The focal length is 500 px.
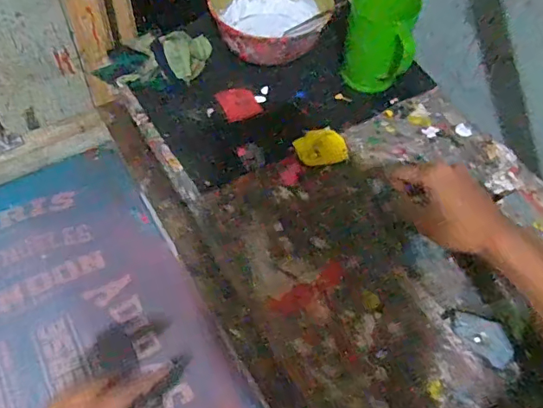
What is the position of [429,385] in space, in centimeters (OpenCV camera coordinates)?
(15.4, 17.7, 49.0)

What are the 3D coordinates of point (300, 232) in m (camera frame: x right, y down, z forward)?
(0.033, 0.032, 0.574)

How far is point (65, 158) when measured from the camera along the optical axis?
0.604 metres

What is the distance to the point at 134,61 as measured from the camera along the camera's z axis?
675 mm

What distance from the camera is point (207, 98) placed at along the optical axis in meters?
0.667

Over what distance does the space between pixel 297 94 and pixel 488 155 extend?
0.265m

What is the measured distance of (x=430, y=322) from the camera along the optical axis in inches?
20.51

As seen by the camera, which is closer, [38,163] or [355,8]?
[38,163]

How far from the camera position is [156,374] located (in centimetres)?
47.4

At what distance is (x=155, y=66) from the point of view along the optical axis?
0.671m

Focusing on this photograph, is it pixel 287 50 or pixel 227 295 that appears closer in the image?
pixel 227 295

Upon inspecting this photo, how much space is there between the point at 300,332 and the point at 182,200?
0.671 ft

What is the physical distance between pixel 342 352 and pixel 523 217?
0.910 ft

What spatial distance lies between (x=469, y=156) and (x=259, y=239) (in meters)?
0.292

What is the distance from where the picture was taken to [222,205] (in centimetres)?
59.0

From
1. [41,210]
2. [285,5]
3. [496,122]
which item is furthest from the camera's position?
[285,5]

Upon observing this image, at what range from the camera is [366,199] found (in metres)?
0.595

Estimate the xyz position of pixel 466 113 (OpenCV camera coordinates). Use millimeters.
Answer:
(269, -125, 683)

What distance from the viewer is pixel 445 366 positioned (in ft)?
1.634

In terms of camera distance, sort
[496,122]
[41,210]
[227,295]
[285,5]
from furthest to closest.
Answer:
[285,5]
[496,122]
[41,210]
[227,295]

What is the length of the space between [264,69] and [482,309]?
1.363 ft

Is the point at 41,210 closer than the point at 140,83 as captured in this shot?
Yes

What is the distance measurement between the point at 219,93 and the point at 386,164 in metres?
0.244
